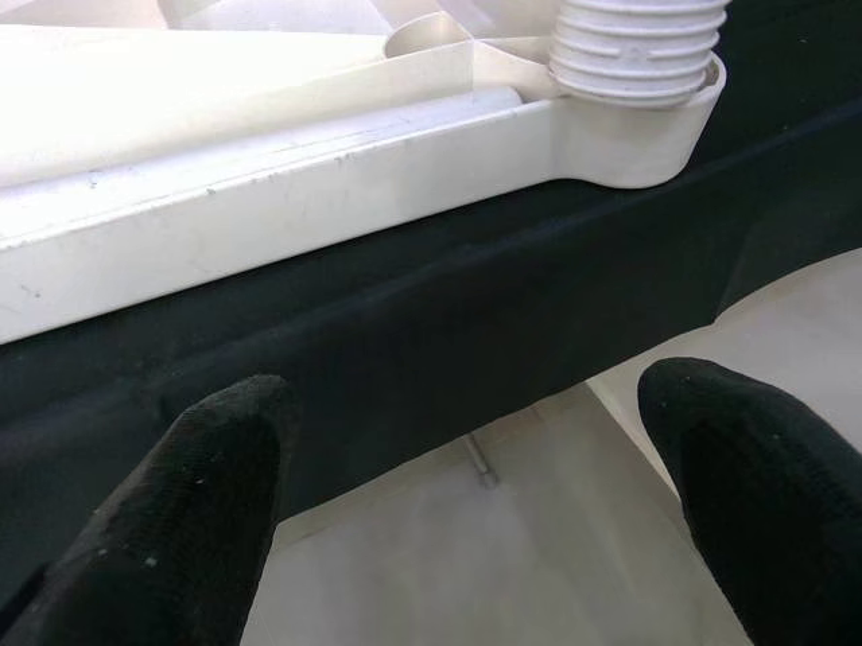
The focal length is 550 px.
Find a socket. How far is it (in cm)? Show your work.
Pixel: (633, 81)
Edge pixels: (550, 53), (713, 53)
Span in the image = 713 − 550 = 163 px
Physical span ≈ 4.9 cm
Depth = focal length × physical span ÷ span in the image = 550 × 4.9 ÷ 163 = 16.5 cm
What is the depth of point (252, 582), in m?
0.08
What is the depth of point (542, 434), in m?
0.91
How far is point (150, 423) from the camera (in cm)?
17.6
